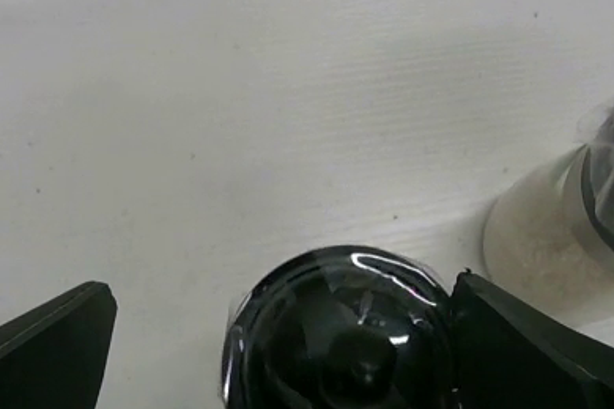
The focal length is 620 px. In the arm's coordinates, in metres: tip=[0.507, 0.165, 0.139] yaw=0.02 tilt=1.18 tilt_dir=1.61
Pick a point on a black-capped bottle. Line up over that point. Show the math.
Black-capped bottle: at (347, 373)
Where the gripper would land: (281, 293)
Offset right in the image ≈ 0.015 m
Offset up in the image ≈ -0.019 m
Image right, in the arm's axes = (cos(yaw), sin(yaw)) = (cos(0.02), sin(0.02)) = (1.000, 0.020)
Image up, in the arm's axes = (-sin(yaw), cos(yaw)) = (-0.020, 1.000)
Move = offset right × image right + offset up × image up = 0.015 × (1.000, 0.020) + (-0.019) × (-0.020, 1.000) = (0.015, -0.019) m
New position = tip + move = (0.507, 0.165) + (0.015, -0.019) = (0.522, 0.146) m
Distance to move = √(0.015² + (-0.019)²) = 0.024 m
Lined up before moving (within 0.02 m)? 0.024 ≥ 0.02, so no
